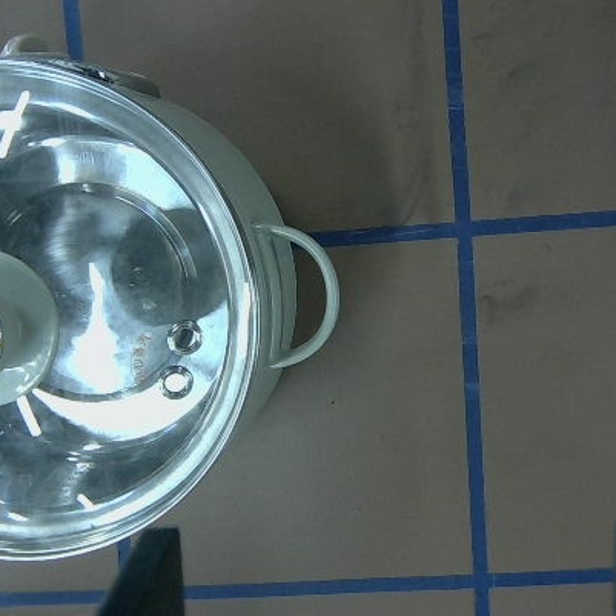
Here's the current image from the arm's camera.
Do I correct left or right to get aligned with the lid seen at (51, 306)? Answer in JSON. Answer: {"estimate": "left"}
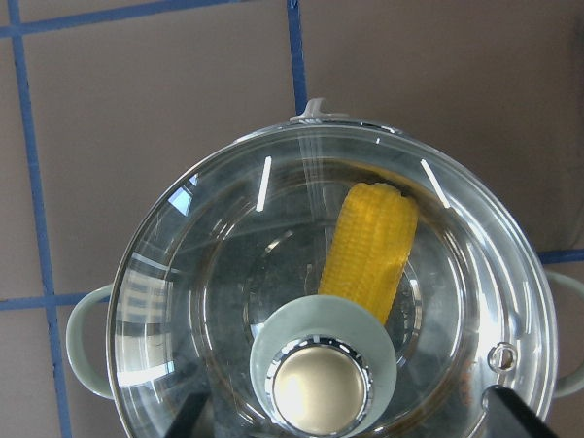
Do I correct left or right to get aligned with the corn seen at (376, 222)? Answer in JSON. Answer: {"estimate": "right"}
